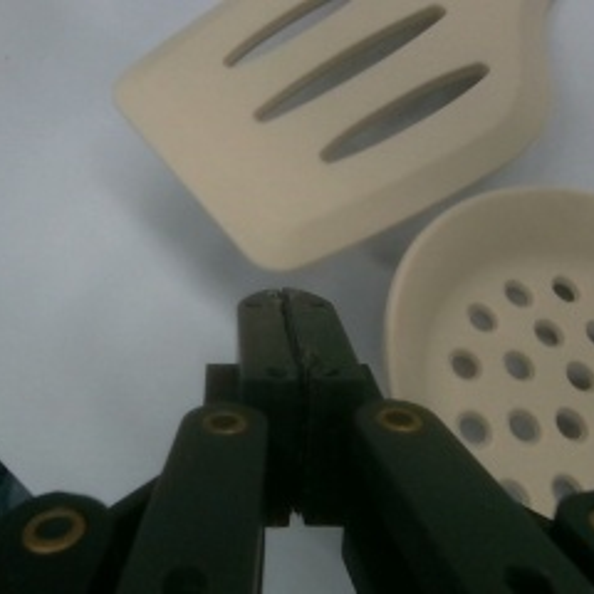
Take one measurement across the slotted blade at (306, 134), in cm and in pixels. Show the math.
Real size ≈ 9.6 cm
Edges: (142, 134), (535, 134)
Size in the image = 535 − 142 = 393 px
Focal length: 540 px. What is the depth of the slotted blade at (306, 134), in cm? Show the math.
Distance from the camera = focal length × real size ÷ size in the image = 540 × 9.6 ÷ 393 = 13.2 cm
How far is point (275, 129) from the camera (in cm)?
13.1
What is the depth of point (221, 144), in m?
0.131
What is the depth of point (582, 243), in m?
0.125
